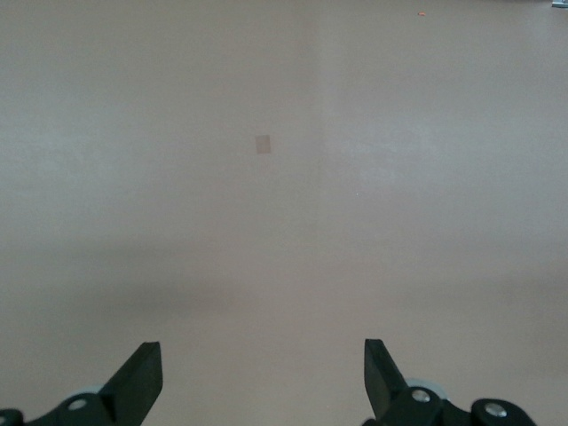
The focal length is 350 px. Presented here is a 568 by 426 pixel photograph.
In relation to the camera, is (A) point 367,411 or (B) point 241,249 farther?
(A) point 367,411

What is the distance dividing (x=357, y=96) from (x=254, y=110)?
171mm

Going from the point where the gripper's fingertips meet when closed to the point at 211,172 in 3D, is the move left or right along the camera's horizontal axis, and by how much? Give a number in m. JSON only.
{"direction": "left", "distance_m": 0.113}

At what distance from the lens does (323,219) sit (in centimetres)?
58.2

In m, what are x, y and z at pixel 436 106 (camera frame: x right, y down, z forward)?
(0.252, -0.185, 0.576)

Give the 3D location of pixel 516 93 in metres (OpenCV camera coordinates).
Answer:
(0.393, -0.210, 0.581)

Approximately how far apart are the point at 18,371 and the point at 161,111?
49.7 centimetres

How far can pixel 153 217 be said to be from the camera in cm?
56.5

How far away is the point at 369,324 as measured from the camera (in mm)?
603

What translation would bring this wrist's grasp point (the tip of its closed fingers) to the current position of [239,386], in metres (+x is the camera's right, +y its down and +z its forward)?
(-0.073, 0.235, 0.435)

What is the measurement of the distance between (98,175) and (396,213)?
49.8 centimetres

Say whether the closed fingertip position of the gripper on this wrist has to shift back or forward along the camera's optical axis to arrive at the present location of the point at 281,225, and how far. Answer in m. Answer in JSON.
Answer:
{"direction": "forward", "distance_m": 0.415}

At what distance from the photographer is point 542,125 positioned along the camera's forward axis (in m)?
0.589

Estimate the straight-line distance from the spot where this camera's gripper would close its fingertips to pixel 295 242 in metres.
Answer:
0.420

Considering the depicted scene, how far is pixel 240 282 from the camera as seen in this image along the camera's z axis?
58.3cm

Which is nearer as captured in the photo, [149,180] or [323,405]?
[149,180]

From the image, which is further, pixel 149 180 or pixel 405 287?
pixel 405 287

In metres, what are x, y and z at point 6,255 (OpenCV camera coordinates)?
(-0.456, 0.062, 0.555)

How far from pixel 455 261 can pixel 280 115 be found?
39.4 centimetres

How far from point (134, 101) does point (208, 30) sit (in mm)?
163

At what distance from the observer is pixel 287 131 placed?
565 millimetres

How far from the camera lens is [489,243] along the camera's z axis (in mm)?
603

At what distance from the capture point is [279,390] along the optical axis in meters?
0.605

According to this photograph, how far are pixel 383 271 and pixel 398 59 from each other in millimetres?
355

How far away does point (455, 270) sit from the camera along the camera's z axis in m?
0.604
